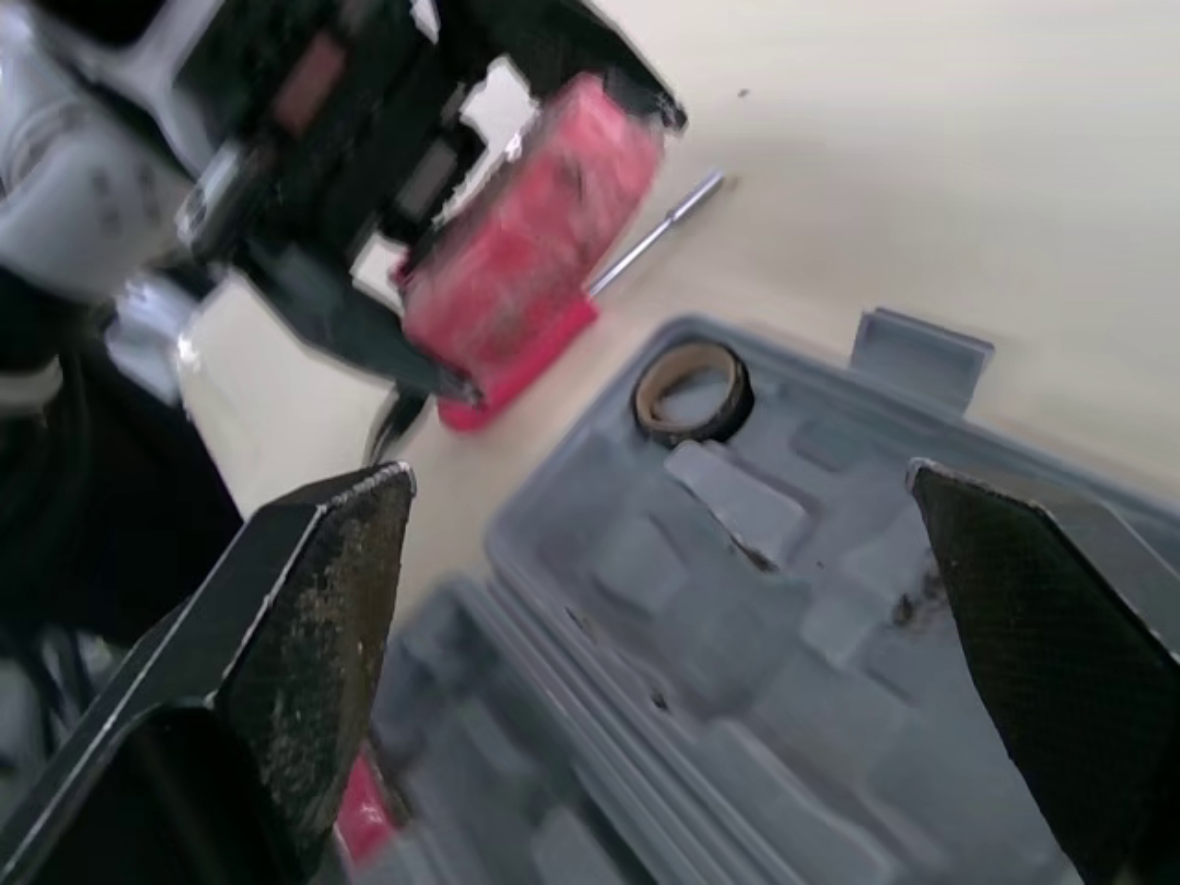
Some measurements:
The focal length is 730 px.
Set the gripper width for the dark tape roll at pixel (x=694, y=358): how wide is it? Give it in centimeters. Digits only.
4.2
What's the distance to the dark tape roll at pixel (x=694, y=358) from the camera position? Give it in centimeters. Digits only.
26.3
